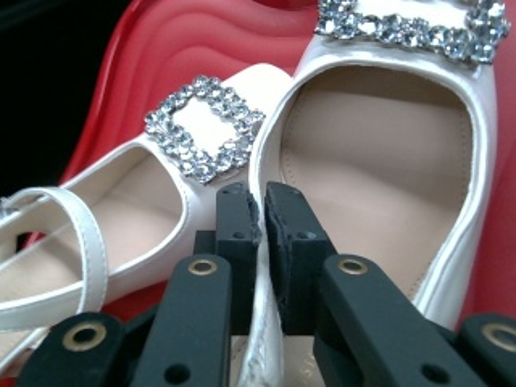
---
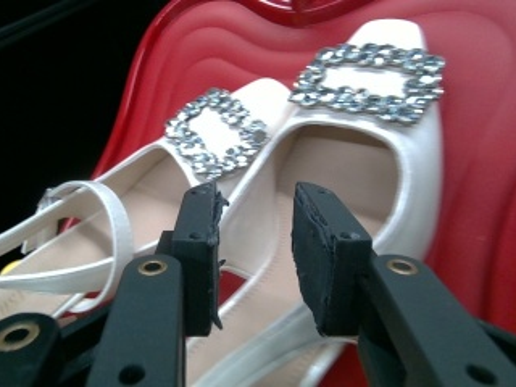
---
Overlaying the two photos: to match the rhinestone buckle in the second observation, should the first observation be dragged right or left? right
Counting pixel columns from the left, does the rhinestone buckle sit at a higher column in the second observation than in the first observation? yes
